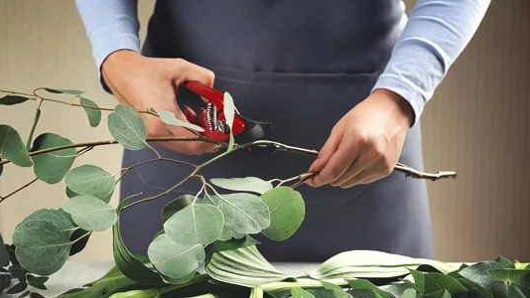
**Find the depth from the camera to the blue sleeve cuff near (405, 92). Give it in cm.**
In this image, the depth of the blue sleeve cuff near (405, 92) is roughly 147.8 cm.

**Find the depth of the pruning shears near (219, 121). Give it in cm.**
In this image, the depth of the pruning shears near (219, 121) is roughly 135.9 cm.

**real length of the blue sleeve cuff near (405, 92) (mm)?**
The true length of the blue sleeve cuff near (405, 92), not its pixel size, is 77 mm.

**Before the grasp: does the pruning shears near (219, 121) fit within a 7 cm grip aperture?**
yep

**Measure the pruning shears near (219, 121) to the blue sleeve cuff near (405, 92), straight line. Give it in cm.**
As the crow flies, the pruning shears near (219, 121) to the blue sleeve cuff near (405, 92) is 29.8 cm.

